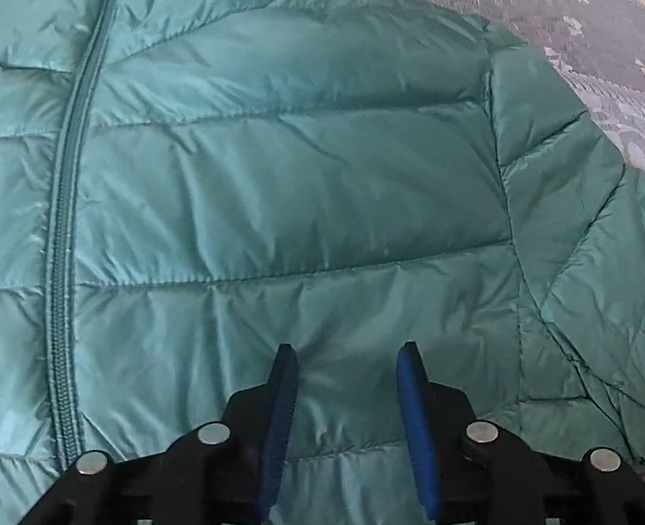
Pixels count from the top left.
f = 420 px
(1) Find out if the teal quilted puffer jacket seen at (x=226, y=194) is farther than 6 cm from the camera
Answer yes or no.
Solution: yes
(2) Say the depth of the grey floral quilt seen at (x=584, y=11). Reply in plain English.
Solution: The grey floral quilt seen at (x=584, y=11) sits 26.3 cm from the camera.
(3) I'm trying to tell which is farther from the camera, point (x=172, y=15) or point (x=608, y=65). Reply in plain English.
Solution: Of point (x=172, y=15) and point (x=608, y=65), the one sitting further away is point (x=608, y=65).
